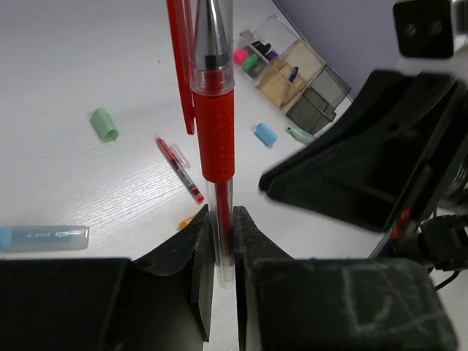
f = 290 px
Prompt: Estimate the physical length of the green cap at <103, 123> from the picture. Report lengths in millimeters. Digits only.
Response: 44

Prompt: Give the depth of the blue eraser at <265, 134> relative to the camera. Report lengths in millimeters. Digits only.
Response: 524

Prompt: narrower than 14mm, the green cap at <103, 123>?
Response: No

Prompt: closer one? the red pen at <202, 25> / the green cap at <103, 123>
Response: red pen

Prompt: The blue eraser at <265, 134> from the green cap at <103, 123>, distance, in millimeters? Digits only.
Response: 273

